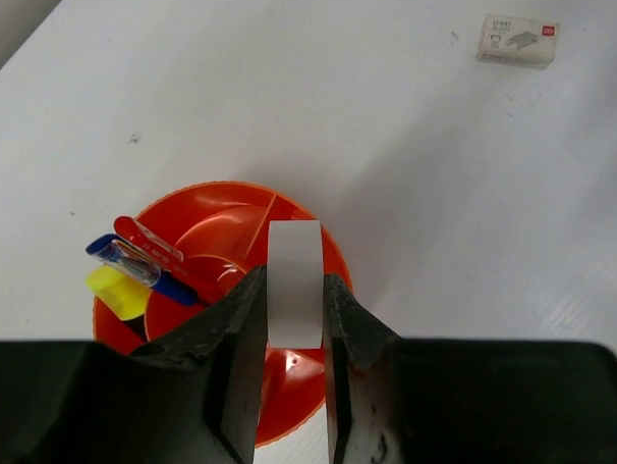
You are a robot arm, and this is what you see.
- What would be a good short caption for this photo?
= Gripper above a desk organizer
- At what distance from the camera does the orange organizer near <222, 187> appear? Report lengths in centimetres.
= 23.4
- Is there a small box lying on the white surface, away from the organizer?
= Yes, a small box is lying on the surface near the top right.
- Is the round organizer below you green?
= No, it's orange-red.
